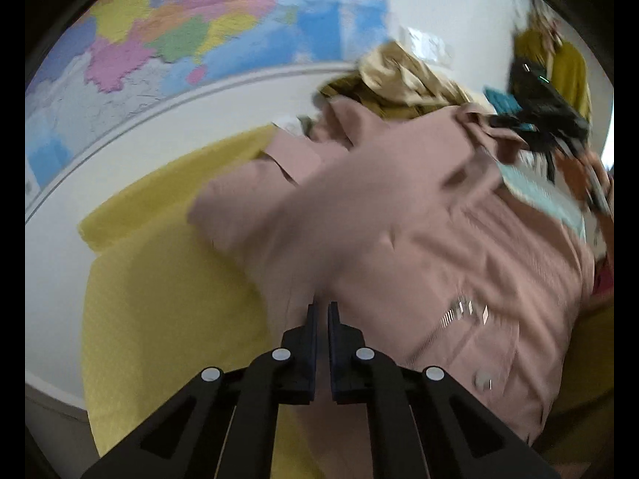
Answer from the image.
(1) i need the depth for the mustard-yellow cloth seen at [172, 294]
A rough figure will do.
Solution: about 0.20 m
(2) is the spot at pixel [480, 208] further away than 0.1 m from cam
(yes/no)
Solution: yes
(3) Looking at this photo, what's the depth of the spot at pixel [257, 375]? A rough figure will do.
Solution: about 0.07 m
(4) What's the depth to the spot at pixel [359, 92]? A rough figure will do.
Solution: about 0.35 m
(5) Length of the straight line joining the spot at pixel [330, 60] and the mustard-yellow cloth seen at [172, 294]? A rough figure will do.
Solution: about 0.47 m
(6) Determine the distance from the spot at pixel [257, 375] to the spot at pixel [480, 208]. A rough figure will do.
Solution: about 0.30 m
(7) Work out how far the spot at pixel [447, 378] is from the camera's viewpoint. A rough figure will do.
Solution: about 0.06 m
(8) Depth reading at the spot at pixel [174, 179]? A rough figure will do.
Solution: about 0.32 m
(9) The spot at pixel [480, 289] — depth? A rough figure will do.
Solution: about 0.17 m
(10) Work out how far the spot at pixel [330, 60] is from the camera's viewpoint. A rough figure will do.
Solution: about 0.32 m
